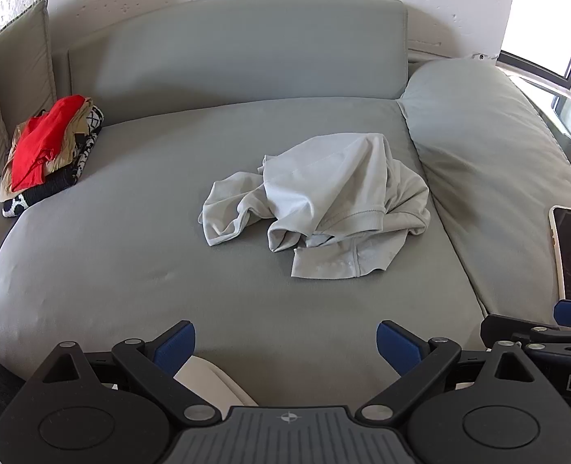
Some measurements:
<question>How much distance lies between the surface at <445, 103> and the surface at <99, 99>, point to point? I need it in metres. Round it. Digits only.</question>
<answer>0.82</answer>
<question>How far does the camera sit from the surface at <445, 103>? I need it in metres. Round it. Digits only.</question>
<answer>0.50</answer>
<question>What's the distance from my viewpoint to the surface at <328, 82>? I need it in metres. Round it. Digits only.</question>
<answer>0.61</answer>
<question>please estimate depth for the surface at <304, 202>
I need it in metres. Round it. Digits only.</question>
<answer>0.31</answer>
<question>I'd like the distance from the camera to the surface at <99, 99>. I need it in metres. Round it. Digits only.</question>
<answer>0.64</answer>
